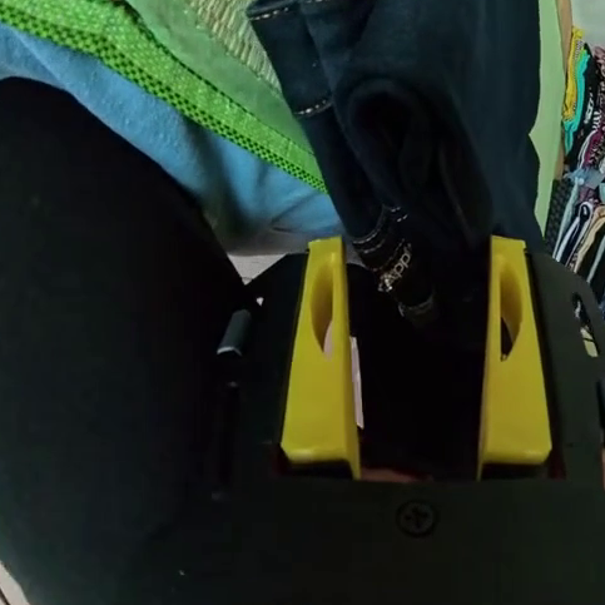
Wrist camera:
- the point at <223, 524> distance from viewpoint: 57 mm
- the point at <315, 196> distance from viewpoint: 200 mm
- the point at <506, 451> distance from viewpoint: 58 mm
- the point at <323, 467> distance from viewpoint: 70 mm
- the point at <561, 556> distance from viewpoint: 37 mm
- the point at <129, 74> distance from viewpoint: 96 mm
- camera-to-point at <198, 137> distance: 134 mm
- Euclidean distance the point at <129, 74> to the point at <198, 137>: 42 mm
